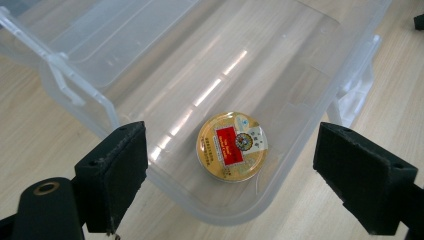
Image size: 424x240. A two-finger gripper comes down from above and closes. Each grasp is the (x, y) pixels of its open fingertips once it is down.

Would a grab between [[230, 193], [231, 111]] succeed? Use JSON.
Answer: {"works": true}

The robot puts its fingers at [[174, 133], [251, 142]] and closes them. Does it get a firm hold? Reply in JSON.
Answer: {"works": false, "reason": "finger_hits_object"}

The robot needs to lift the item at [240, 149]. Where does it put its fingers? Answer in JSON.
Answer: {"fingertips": [[191, 134], [270, 166]]}

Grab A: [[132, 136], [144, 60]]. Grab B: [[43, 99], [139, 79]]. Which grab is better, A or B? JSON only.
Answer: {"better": "B", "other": "misses"}

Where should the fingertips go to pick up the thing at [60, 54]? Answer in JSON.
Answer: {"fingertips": [[77, 113], [115, 83]]}

